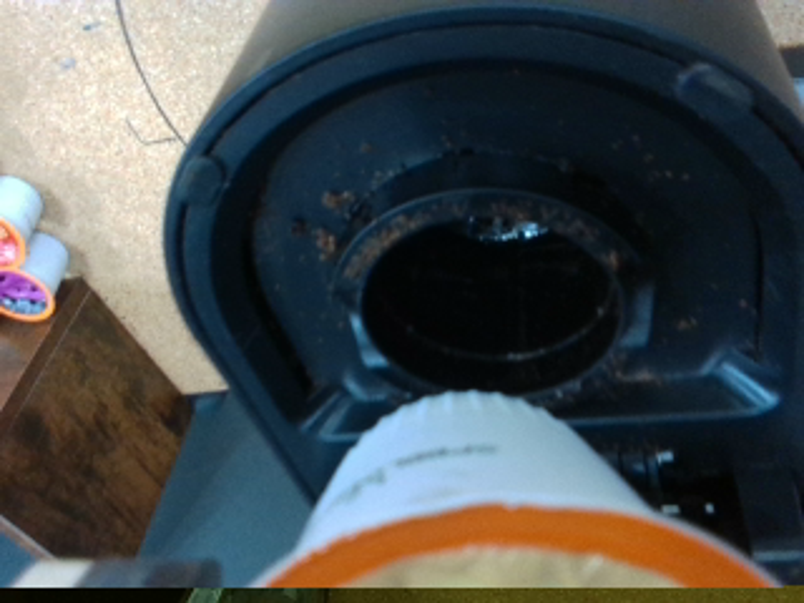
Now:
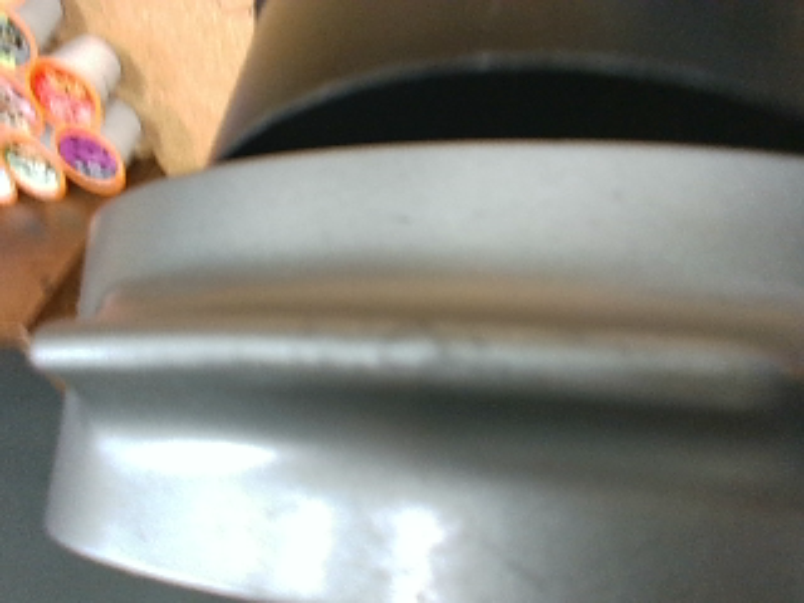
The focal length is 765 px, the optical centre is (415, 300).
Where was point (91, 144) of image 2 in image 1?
[18, 283]
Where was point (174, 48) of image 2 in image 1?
[96, 181]
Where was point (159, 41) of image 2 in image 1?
[80, 175]
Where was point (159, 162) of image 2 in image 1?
[91, 287]
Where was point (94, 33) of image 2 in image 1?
[11, 175]
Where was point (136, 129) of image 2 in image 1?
[64, 260]
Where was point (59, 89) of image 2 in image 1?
out of view
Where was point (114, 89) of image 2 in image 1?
[37, 224]
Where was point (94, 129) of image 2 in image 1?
[19, 268]
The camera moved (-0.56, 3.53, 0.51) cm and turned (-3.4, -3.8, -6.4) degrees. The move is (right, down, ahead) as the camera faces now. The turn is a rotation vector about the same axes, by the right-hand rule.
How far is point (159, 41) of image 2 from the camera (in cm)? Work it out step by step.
Match in image 1: (80, 175)
Lens distortion: small
Corrected for the turn = (80, 175) rotated by (3.4, 3.8, 6.4) degrees = (153, 98)
Shift in y = 98 - 41 = 57 px
Pixels from centre = 98 - 300 = -202 px
Depth = (focal length * move down - pixels from centre * move ahead) / shift = (765 * 3.53 - (-202) * 0.51) / 57 = (2700.45 - (-103.02)) / 57 = 2803.47 / 57 = 49.2 cm
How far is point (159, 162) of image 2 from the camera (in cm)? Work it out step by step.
Match in image 1: (91, 287)
Lens distortion: small
Corrected for the turn = (91, 287) rotated by (3.4, 3.8, 6.4) degrees = (154, 210)
Shift in y = 210 - 162 = 48 px
Pixels from centre = 210 - 300 = -90 px
Depth = (focal length * move down - pixels from centre * move ahead) / shift = (765 * 3.53 - (-90) * 0.51) / 48 = (2700.45 - (-45.9)) / 48 = 2746.35 / 48 = 57.2 cm
